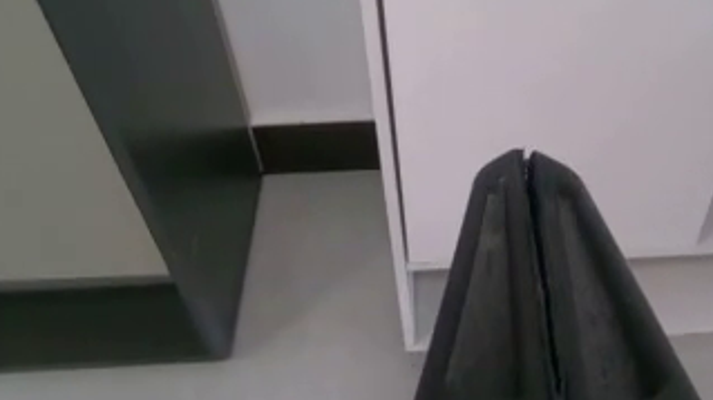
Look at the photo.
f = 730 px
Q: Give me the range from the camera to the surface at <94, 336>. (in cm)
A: Maybe 70.1 cm.
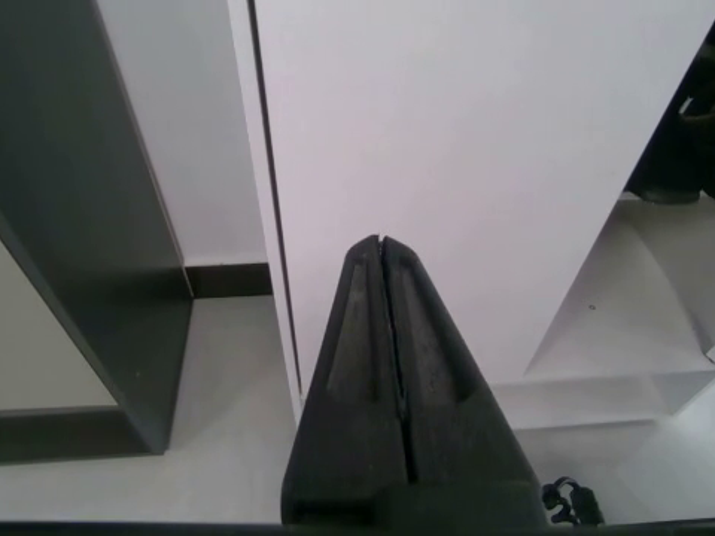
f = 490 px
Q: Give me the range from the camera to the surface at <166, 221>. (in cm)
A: Maybe 64.4 cm.
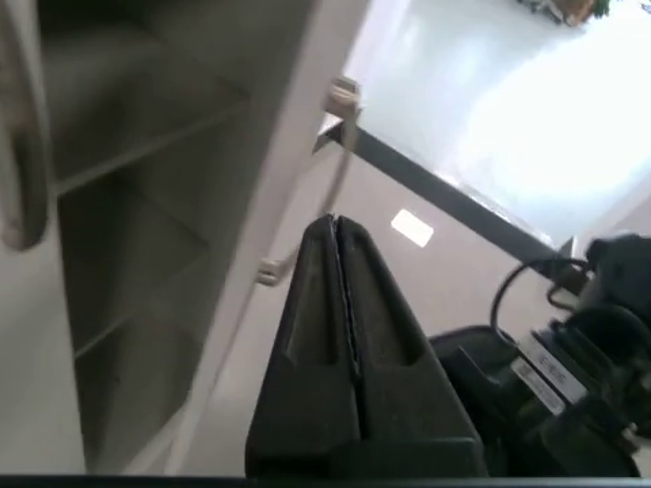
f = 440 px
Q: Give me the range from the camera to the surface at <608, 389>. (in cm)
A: Maybe 26.3 cm.
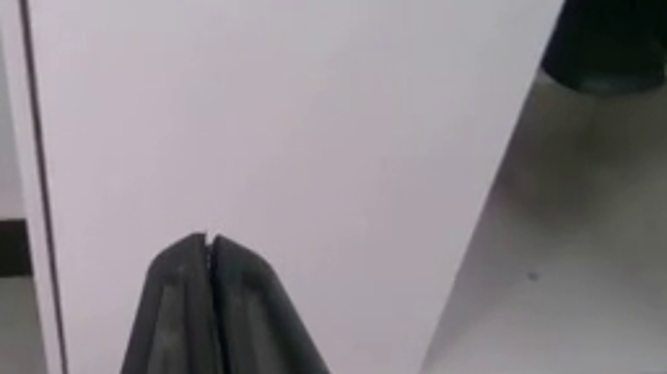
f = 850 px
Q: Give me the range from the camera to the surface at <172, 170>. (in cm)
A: Maybe 42.4 cm.
